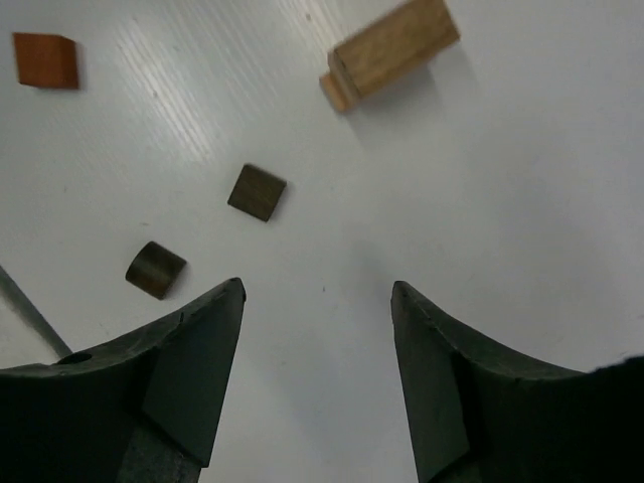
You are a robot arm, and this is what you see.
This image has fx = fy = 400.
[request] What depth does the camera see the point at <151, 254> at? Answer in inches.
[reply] Around 11.0 inches
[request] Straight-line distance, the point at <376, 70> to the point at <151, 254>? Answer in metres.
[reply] Around 0.194 metres
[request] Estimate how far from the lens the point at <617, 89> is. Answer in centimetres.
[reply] Around 26.5 centimetres
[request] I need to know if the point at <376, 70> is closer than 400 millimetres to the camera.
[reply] Yes
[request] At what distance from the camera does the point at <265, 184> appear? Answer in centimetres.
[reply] Around 26.4 centimetres
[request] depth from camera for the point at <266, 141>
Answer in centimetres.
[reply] Around 26.9 centimetres
